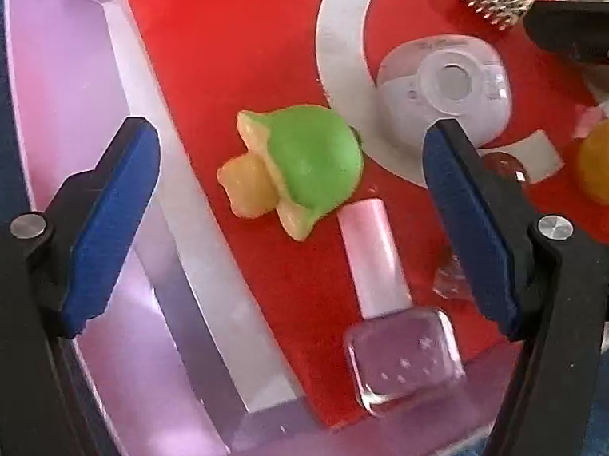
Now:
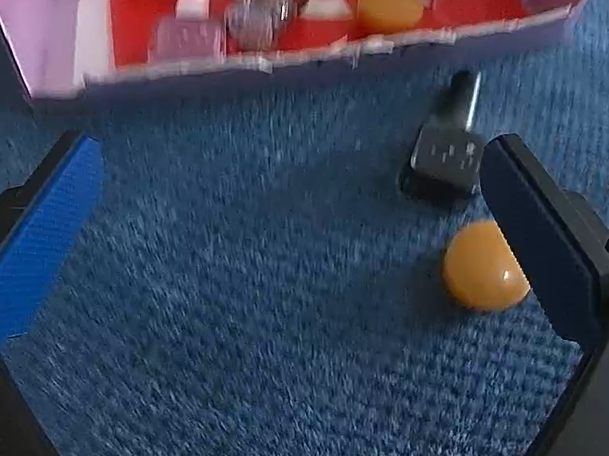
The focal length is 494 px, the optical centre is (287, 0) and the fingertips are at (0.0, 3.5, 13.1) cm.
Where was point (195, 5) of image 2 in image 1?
[384, 274]
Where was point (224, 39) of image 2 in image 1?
[454, 335]
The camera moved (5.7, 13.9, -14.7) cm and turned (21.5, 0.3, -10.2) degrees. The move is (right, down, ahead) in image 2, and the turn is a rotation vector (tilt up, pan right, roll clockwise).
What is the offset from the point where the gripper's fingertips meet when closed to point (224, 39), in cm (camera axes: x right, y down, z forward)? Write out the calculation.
Same point in image 1: (454, 335)
Lens distortion: too large to triangulate
Estimated depth ≈ 22.5 cm
Right of the camera = (x − centre x) × depth / focal length = (224 − 287) × 22.5 / 494 = -2.9 cm
Down from the camera = (y − centre y) × depth / focal length = (39 − 0) × 22.5 / 494 = 1.8 cm
Offset = (right, down, depth) − fingertips = (-2.9, 1.8, 22.5) − (0.0, 3.5, 13.1) = (-2.9, -1.7, 9.4) cm
Between the fingers? no
